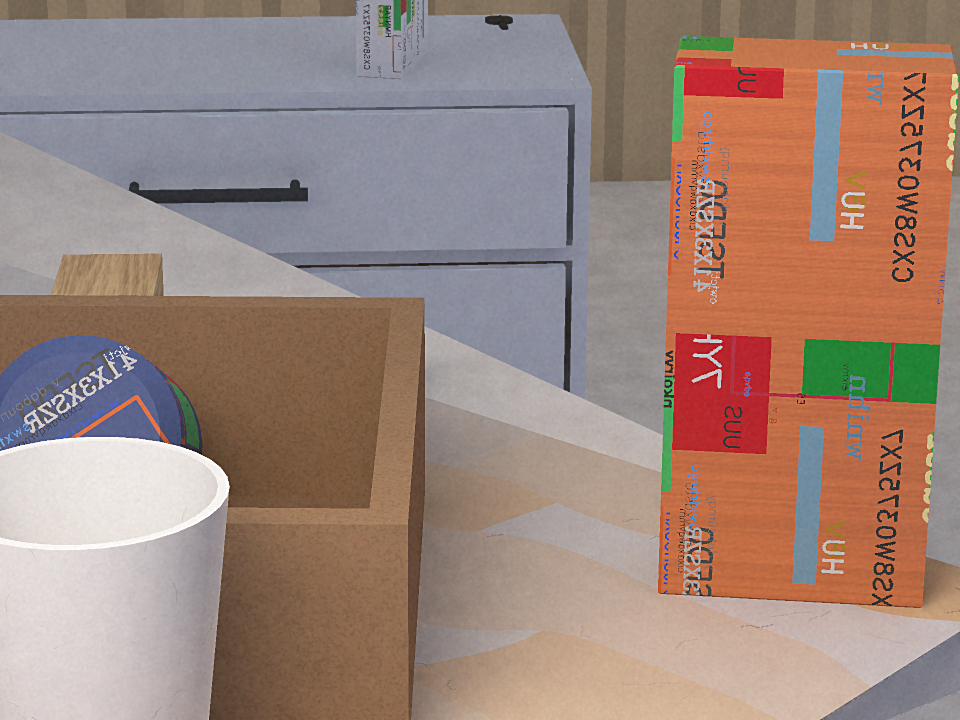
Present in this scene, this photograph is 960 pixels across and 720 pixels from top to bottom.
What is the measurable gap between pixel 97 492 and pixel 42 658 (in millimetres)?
70

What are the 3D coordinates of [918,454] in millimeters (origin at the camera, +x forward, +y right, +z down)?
(867, 142, 31)

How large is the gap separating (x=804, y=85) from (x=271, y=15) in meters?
3.408

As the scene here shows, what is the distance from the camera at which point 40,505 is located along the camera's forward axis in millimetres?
737

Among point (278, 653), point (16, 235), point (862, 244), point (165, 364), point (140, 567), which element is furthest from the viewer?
point (16, 235)

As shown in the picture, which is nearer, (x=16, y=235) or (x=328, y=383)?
(x=328, y=383)

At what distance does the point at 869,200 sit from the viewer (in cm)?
83.9

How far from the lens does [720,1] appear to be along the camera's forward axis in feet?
13.859

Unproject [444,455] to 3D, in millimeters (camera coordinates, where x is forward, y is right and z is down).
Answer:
(1009, -13, 36)

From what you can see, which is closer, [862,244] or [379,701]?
[379,701]

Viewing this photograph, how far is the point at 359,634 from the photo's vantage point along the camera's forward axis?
0.774m

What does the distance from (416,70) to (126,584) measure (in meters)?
1.568

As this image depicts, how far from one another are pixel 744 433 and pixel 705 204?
3.10 inches

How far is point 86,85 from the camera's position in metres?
2.164

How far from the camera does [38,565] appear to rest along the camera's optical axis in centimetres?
67.2

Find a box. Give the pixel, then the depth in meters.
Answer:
(804, 317), 0.855 meters

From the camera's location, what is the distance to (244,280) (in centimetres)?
120.5

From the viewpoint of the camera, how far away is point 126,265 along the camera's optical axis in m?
1.052
